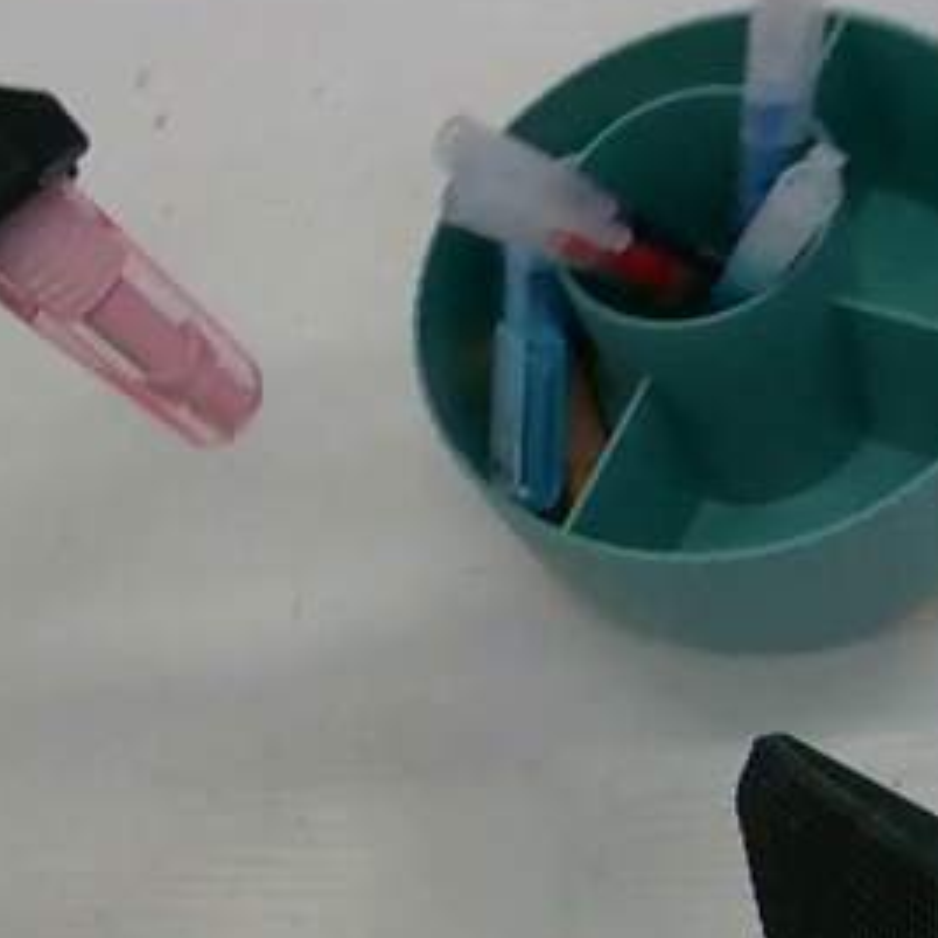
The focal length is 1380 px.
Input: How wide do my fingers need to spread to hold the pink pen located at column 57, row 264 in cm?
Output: 2 centimeters
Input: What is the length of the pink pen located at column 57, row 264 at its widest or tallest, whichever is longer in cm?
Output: 6 centimeters
